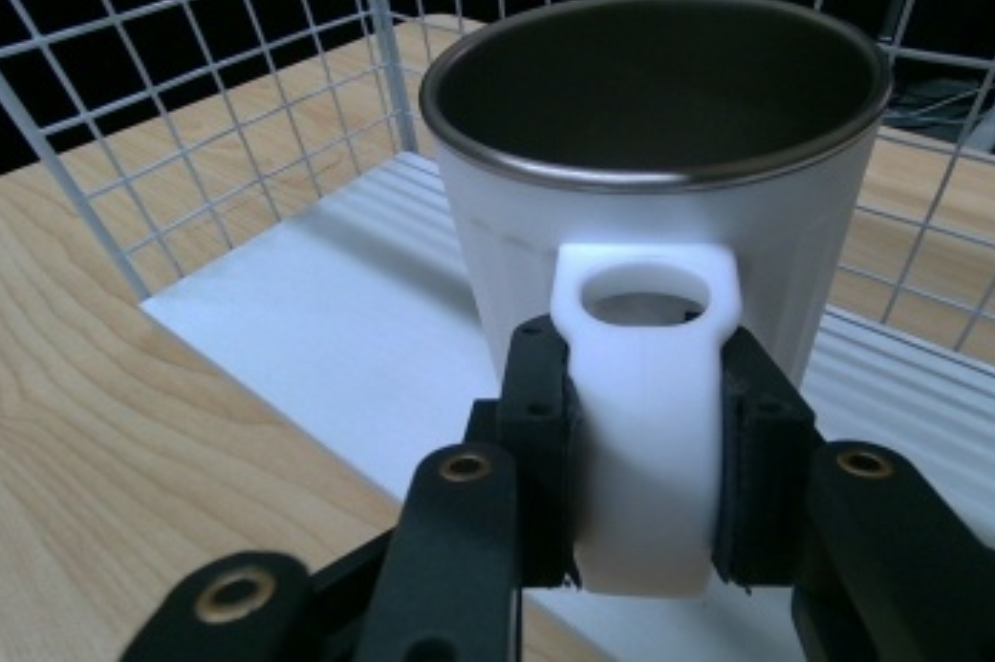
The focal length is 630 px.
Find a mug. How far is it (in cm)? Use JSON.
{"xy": [652, 121], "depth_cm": 17.1}
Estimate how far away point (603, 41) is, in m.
0.162
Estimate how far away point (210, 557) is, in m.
0.194
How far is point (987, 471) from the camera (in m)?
0.186
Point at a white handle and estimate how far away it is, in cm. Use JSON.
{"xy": [643, 353], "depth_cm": 7.5}
